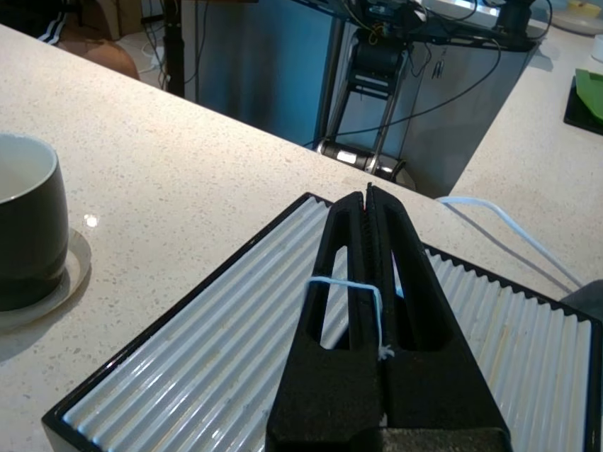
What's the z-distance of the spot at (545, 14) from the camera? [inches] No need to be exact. It's roughly 46 in from the lens.
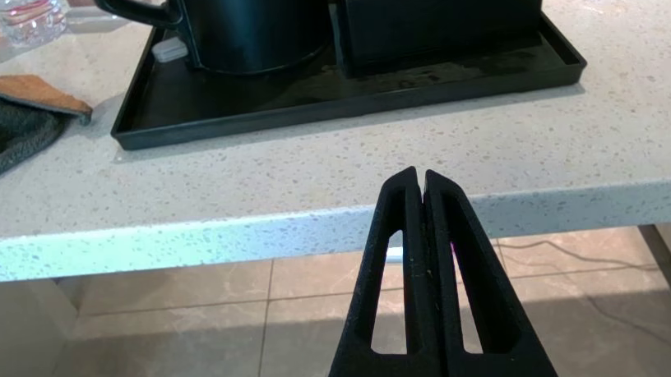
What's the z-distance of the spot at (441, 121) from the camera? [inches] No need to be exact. It's roughly 15 in from the lens.
